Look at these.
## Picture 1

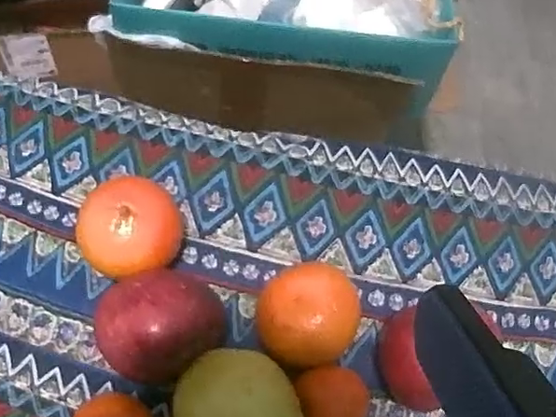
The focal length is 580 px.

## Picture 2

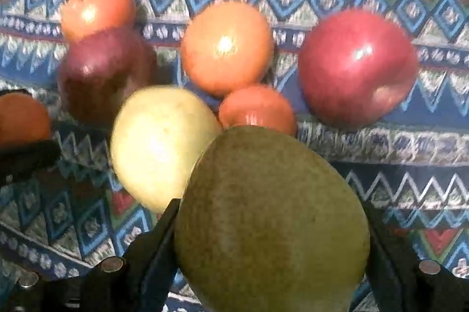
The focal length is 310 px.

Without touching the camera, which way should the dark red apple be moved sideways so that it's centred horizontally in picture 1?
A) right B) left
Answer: A) right
